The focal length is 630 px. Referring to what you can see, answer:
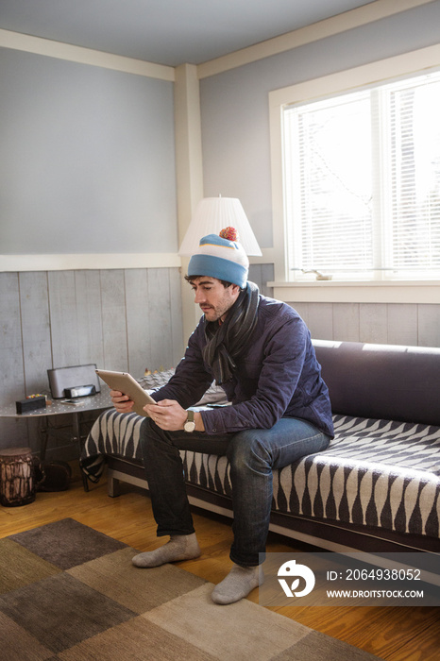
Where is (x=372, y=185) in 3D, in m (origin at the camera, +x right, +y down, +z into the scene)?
(0.80, -0.76, 3.33)

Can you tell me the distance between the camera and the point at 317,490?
6.98ft

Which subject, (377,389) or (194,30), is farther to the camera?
(194,30)

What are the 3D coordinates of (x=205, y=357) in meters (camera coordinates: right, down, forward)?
(-0.05, 0.10, 2.32)

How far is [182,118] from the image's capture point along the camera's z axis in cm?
416

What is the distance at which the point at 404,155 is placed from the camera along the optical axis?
127 inches

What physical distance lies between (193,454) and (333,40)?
2.34 m

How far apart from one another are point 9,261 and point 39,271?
18cm

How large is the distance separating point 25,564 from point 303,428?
1.17 m

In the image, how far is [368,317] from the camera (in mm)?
3359

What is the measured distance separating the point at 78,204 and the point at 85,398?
1.16 meters

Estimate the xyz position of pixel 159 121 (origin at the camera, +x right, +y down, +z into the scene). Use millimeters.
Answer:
(-398, -1368, 4133)

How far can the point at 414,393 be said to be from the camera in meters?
2.68

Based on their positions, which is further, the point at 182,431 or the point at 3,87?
the point at 3,87

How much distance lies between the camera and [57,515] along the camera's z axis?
2.92 m

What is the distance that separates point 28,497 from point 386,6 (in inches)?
118

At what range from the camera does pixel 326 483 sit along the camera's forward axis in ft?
6.91

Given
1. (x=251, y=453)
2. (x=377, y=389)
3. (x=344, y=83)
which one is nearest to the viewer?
(x=251, y=453)

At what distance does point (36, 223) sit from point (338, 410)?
1.97 m

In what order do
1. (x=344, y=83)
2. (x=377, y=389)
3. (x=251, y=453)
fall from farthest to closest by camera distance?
1. (x=344, y=83)
2. (x=377, y=389)
3. (x=251, y=453)

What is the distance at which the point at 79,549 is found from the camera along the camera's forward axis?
8.23ft

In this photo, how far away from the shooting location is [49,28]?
341cm

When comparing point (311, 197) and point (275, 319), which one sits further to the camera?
point (311, 197)
